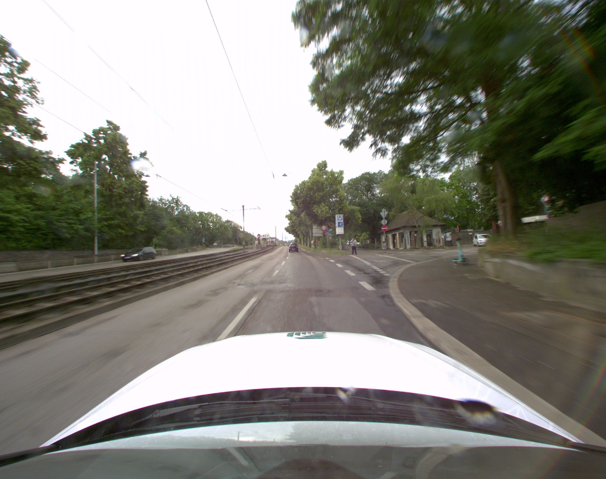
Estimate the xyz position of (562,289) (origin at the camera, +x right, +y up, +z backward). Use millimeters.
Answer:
(5235, -1001, -4850)

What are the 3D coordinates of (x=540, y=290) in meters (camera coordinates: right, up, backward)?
(5.37, -1.15, -5.43)

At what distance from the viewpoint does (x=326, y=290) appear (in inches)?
286

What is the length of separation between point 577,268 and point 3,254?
2993cm

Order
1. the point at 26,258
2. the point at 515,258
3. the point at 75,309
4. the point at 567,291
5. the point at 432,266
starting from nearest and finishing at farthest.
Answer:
the point at 567,291, the point at 75,309, the point at 515,258, the point at 432,266, the point at 26,258

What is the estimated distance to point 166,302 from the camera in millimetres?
6104

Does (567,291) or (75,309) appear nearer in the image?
(567,291)

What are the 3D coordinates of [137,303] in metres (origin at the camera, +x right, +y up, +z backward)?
(-4.18, -1.59, -6.08)

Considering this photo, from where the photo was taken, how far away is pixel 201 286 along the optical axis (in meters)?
8.37

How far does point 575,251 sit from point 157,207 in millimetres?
40116

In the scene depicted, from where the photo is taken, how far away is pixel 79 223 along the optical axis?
23.9m

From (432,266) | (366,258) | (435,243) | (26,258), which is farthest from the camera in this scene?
(435,243)

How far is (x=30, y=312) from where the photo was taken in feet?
15.7

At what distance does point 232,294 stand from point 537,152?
7744 mm

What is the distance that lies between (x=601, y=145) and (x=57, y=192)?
35007mm

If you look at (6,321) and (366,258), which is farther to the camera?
(366,258)

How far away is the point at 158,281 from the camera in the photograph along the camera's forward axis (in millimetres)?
8889

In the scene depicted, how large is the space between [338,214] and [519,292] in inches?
852

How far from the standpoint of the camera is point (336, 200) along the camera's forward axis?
30.6m

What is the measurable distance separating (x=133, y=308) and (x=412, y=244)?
32267mm

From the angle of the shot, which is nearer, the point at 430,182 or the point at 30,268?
the point at 30,268

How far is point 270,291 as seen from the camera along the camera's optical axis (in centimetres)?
738

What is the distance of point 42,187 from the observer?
24.1 metres
